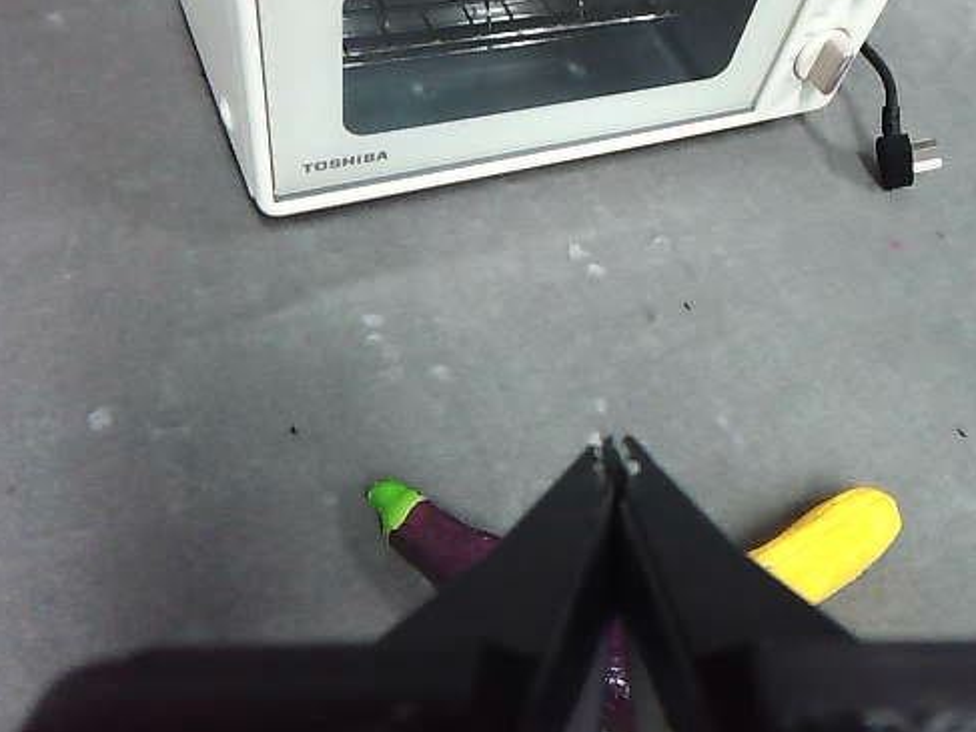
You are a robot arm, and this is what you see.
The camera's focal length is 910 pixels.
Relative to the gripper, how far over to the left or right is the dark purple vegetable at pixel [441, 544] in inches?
2.8 inches left
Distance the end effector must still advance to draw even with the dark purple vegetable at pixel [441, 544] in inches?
8.1 inches
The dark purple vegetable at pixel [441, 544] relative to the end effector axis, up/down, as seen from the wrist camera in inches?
6.3 inches down
